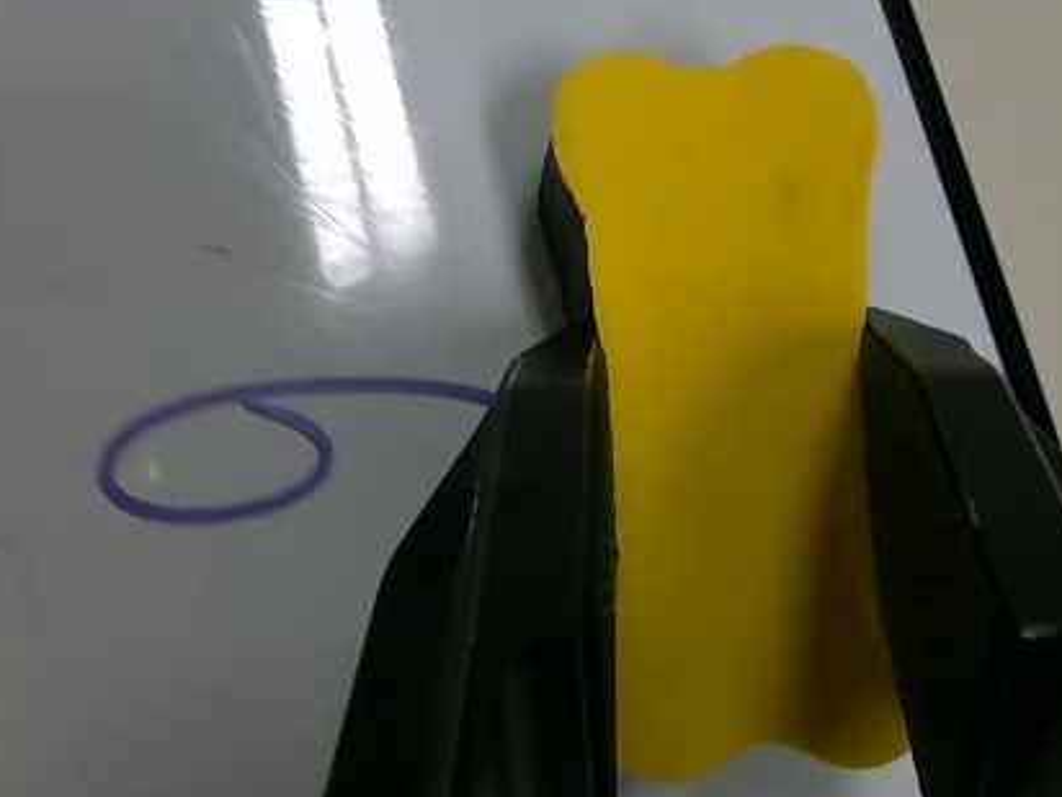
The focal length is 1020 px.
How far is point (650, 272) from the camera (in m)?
0.093
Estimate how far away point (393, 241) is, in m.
0.120
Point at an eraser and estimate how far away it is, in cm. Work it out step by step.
Location: (723, 321)
Endpoints: (712, 68), (743, 751)
Size in pixels = √((743 - 712)² + (751 - 68)²) = 684 px
Real size ≈ 6.2 cm
Depth = focal length × real size / size in pixels = 1020 × 6.2 / 684 = 9.2 cm
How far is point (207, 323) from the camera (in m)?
0.115
